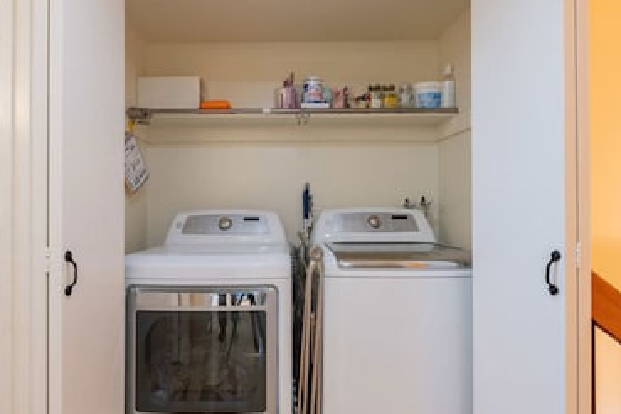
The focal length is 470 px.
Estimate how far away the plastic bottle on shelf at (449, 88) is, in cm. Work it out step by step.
Opposite edges: (448, 63), (448, 108)
Physical size ≈ 21.6 cm
Size in the image = 108 - 63 = 45 px
Depth = focal length * physical size / size in the image = 470 * 21.6 / 45 = 225.6 cm
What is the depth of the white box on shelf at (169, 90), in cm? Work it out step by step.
Opposite edges: (136, 92), (201, 92)
Physical size ≈ 33.0 cm
Size in the image = 201 - 136 = 65 px
Depth = focal length * physical size / size in the image = 470 * 33.0 / 65 = 238.6 cm
